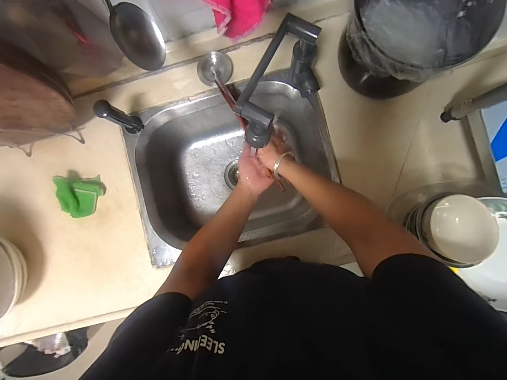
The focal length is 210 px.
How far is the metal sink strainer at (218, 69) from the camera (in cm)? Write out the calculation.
Endpoints: (196, 69), (233, 69)
True size: about 9.1 cm
Size in the image = 233 - 196 = 37 px
Depth = focal length * true size / size in the image = 210 * 9.1 / 37 = 51.6 cm
